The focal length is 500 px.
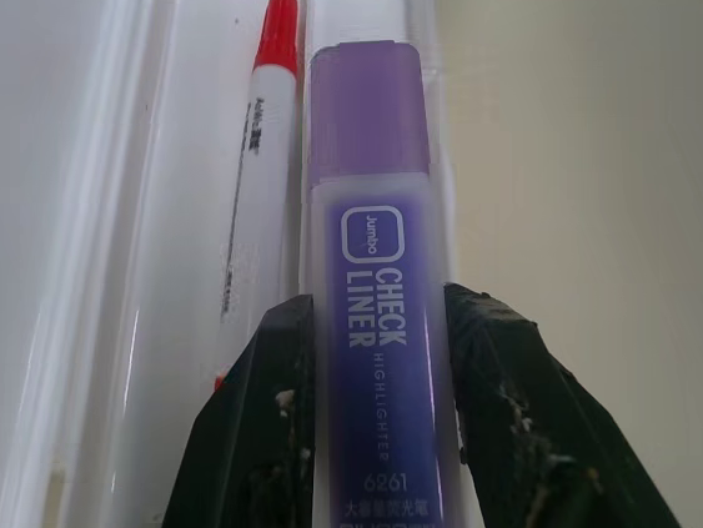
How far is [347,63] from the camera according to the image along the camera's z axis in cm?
10.1

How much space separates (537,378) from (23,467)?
0.113 m

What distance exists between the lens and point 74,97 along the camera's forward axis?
0.490ft

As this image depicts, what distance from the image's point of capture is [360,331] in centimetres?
8.2

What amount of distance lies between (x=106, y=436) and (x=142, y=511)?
0.064 feet

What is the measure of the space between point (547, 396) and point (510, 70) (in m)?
0.133

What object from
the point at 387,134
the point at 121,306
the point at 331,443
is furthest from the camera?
the point at 121,306

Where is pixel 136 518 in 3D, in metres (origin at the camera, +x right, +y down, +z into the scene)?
(-0.050, 0.060, 0.114)

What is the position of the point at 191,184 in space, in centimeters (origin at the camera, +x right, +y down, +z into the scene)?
(-4.6, -2.3, 14.2)

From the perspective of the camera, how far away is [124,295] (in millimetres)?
130

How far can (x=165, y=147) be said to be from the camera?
0.477 feet

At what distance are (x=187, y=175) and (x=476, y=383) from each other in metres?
0.104

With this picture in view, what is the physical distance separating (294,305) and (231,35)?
0.371 feet

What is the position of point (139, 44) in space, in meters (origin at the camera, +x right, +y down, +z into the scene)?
(-0.068, -0.070, 0.156)

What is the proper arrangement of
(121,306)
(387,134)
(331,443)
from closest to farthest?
1. (331,443)
2. (387,134)
3. (121,306)

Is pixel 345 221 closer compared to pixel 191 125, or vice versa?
pixel 345 221

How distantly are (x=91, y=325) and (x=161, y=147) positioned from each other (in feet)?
0.180

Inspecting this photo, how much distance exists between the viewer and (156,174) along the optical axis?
0.143 metres

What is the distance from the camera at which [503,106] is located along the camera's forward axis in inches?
6.34

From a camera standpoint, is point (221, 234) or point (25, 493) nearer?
point (25, 493)

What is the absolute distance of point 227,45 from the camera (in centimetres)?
15.9

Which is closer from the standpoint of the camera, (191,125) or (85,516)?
(85,516)

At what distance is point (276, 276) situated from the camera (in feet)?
0.422
